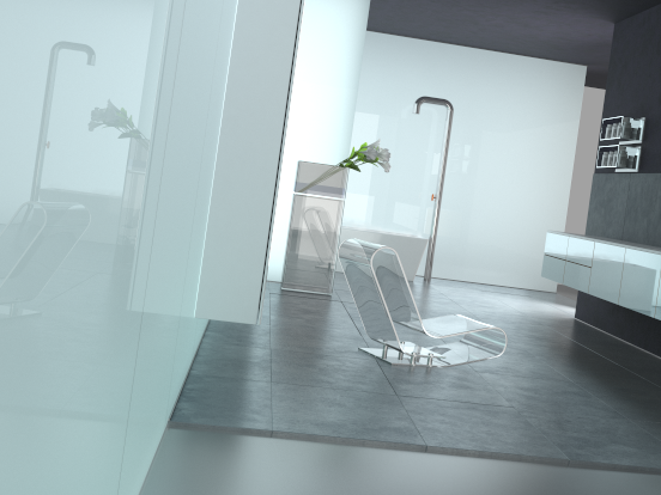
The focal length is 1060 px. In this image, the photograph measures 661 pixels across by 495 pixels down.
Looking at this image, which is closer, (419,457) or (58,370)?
(58,370)

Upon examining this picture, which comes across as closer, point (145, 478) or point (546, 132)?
point (145, 478)

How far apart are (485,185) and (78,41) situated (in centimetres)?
1560

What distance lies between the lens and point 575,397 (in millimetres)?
7468

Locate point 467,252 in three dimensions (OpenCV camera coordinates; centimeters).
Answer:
(222, 9, 1706)

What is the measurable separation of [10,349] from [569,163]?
1618 cm

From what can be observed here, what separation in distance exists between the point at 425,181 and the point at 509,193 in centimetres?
139

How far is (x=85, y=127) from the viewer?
1.87 meters

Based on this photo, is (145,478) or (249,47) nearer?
(145,478)

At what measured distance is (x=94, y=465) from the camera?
268 centimetres

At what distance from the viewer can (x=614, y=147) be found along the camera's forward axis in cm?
1196

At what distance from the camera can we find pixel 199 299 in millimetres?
6544

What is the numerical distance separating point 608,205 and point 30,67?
11.6 m

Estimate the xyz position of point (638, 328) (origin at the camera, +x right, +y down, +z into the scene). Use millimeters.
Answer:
(3257, 860, 11020)

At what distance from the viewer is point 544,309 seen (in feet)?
46.1

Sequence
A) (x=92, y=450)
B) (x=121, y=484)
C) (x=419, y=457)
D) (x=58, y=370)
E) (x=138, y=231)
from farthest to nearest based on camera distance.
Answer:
(x=419, y=457) → (x=121, y=484) → (x=138, y=231) → (x=92, y=450) → (x=58, y=370)

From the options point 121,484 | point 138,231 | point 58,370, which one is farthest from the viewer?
point 121,484

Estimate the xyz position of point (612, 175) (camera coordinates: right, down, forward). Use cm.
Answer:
(337, -86, 1241)

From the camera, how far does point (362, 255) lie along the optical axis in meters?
7.91

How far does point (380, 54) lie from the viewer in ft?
55.0

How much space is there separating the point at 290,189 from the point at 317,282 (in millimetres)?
1355

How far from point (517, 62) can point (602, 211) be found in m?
4.99

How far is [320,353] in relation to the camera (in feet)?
26.5
